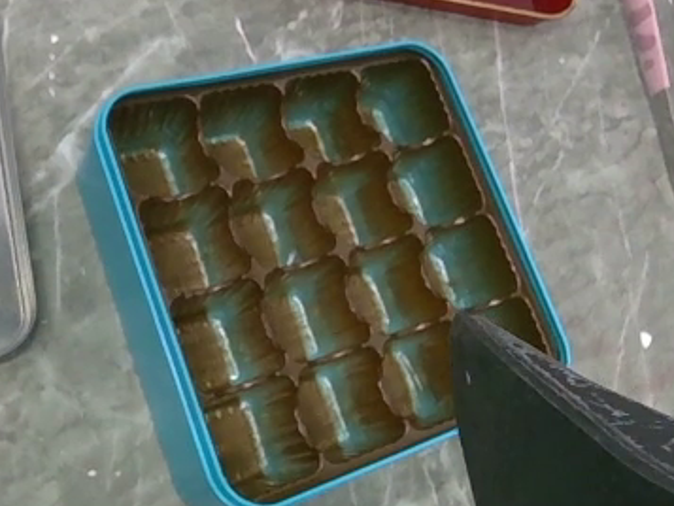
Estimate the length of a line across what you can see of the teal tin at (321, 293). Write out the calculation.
Physical size ≈ 18.2 cm
Endpoints: (229, 72), (391, 461)
Size in pixels = √((391 - 229)² + (461 - 72)²) = 421 px
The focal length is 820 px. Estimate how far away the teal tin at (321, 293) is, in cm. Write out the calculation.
Depth = focal length × physical size / size in pixels = 820 × 18.2 / 421 = 35.4 cm
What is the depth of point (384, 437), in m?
0.360
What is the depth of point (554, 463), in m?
0.099
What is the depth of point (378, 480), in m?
0.388
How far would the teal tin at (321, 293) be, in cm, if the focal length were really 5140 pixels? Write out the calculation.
Depth = focal length × physical size / size in pixels = 5140 × 18.2 / 421 = 222.2 cm
